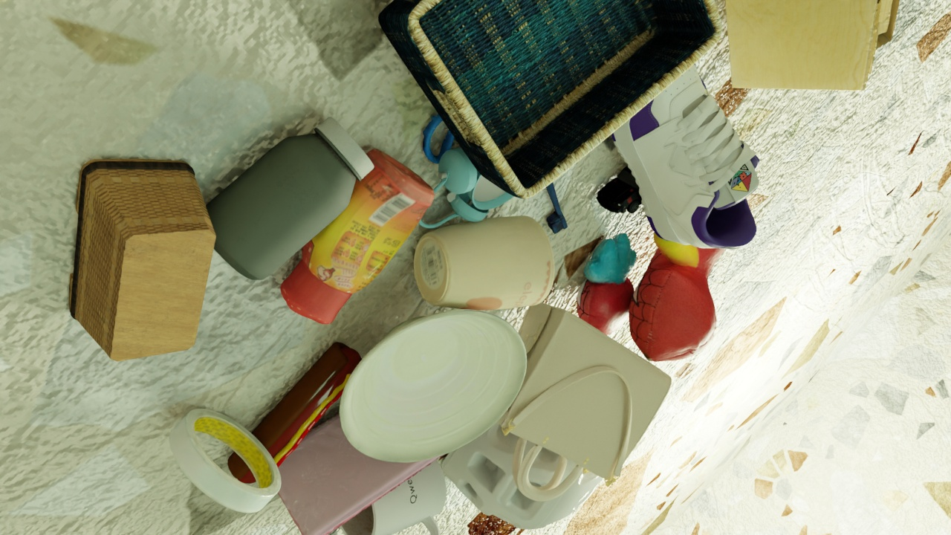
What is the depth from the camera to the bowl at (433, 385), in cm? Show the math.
Opposite edges: (345, 385), (521, 385)
True size across the view ≈ 16.1 cm
Size in the image = 521 - 345 = 176 px
Focal length ≈ 680 px
Distance from the camera = focal length · true size / size in the image = 680 · 16.1 / 176 = 62.2 cm
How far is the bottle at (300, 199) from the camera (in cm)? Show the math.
Opposite edges: (220, 256), (352, 138)
True size across the view ≈ 11.4 cm
Size in the image = √((352 - 220)² + (256 - 138)²) = 177 px
Distance from the camera = focal length · true size / size in the image = 680 · 11.4 / 177 = 43.8 cm
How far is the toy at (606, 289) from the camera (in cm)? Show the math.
Opposite edges: (622, 233), (604, 333)
True size across the view ≈ 12.3 cm
Size in the image = √((622 - 604)² + (333 - 233)²) = 102 px
Distance from the camera = focal length · true size / size in the image = 680 · 12.3 / 102 = 82.0 cm
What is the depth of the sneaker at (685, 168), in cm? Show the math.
Opposite edges: (646, 104), (745, 245)
True size across the view ≈ 16.2 cm
Size in the image = √((745 - 646)² + (245 - 104)²) = 172 px
Distance from the camera = focal length · true size / size in the image = 680 · 16.2 / 172 = 64.0 cm
